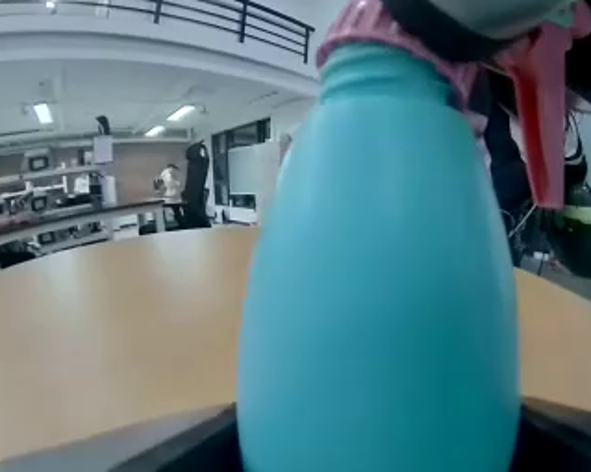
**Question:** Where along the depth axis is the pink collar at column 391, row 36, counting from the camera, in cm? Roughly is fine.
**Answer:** 5

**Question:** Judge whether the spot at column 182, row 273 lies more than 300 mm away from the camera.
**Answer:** yes

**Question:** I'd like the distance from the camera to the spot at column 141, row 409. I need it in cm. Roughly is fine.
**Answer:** 14

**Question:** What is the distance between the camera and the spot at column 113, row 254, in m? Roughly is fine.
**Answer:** 0.52

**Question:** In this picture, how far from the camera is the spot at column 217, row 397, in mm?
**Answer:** 151

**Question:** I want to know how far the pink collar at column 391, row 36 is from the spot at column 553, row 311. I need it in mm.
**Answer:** 296

